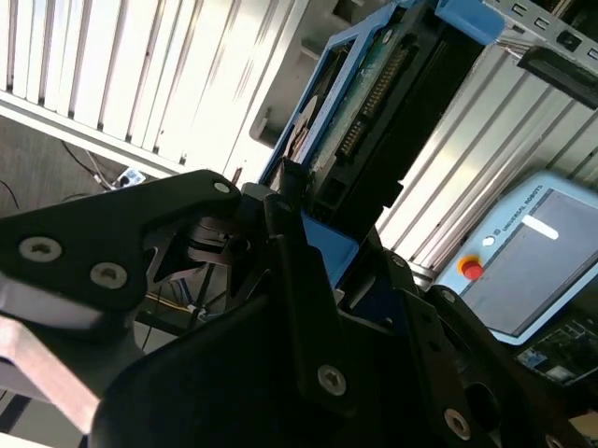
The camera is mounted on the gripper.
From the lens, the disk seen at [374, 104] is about 12.1 centimetres away.
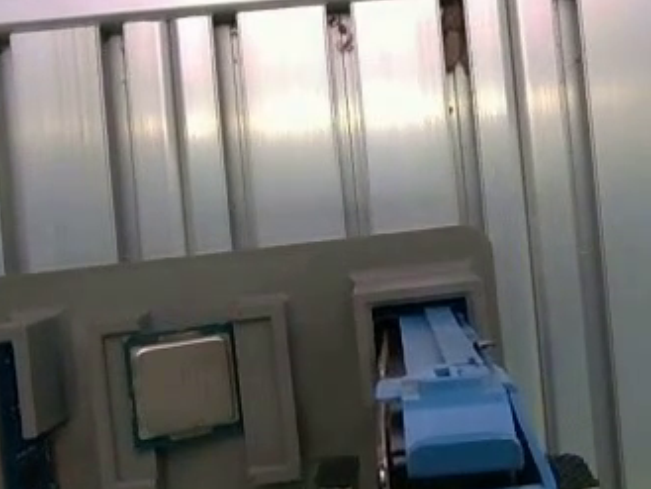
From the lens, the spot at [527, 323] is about 27.2 centimetres away.
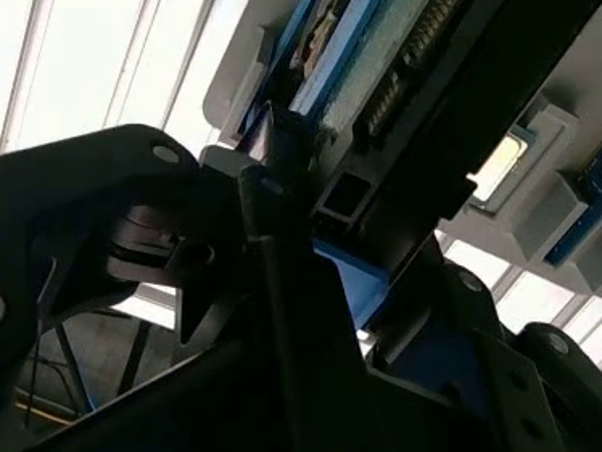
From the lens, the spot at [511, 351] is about 10.1 centimetres away.
